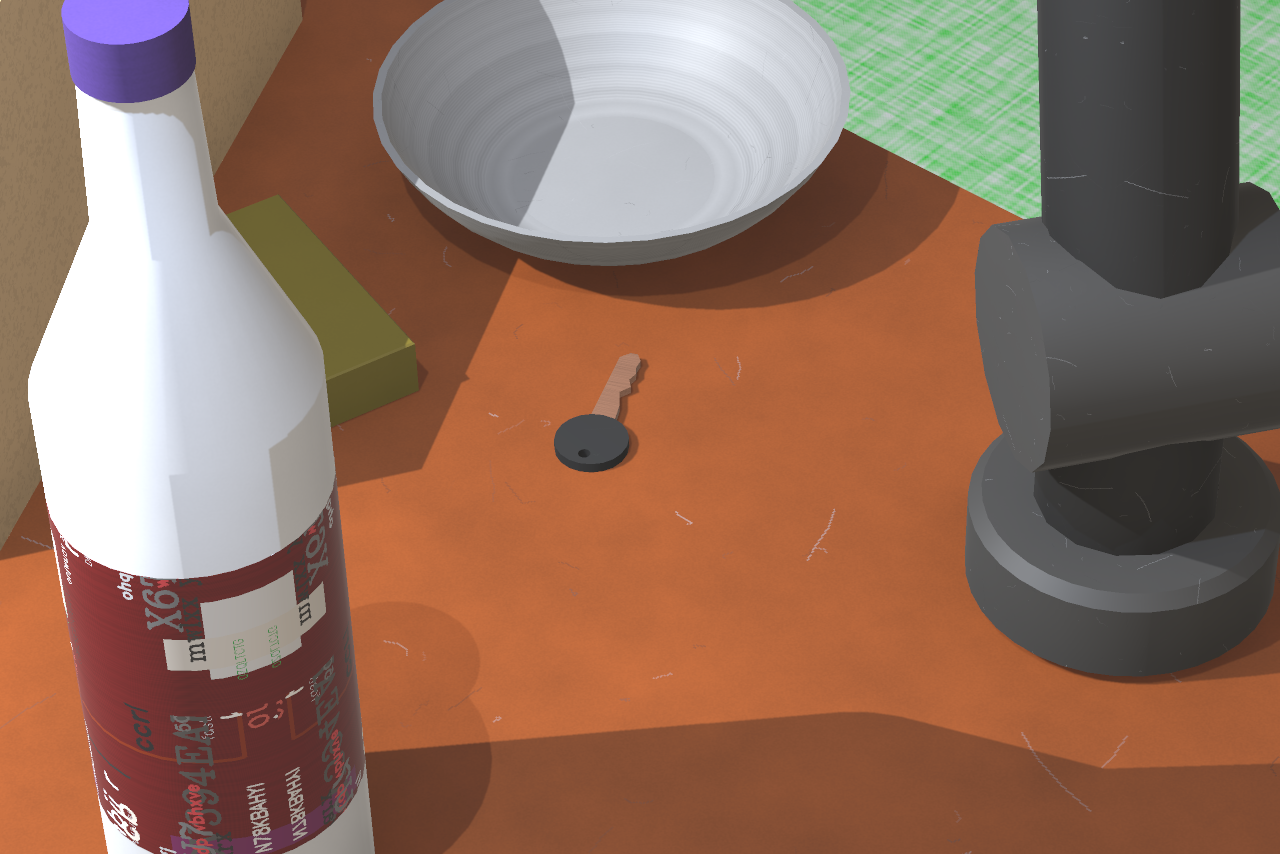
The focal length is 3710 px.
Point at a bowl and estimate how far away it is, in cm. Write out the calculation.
Pixel: (611, 120)
Edges: (378, 133), (840, 133)
Apparent size = 840 - 378 = 462 px
Actual size ≈ 15.7 cm
Depth = focal length × actual size / apparent size = 3710 × 15.7 / 462 = 126.1 cm
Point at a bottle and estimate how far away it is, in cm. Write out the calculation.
Pixel: (192, 486)
Edges: (37, 446), (329, 415)
Apparent size = √((329 - 37)² + (446 - 415)²) = 294 px
Actual size ≈ 7.4 cm
Depth = focal length × actual size / apparent size = 3710 × 7.4 / 294 = 93.4 cm
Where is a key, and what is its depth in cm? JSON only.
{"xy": [599, 425], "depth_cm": 120.7}
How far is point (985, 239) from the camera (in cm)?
109.0
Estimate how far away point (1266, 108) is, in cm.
266.5
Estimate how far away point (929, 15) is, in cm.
275.8
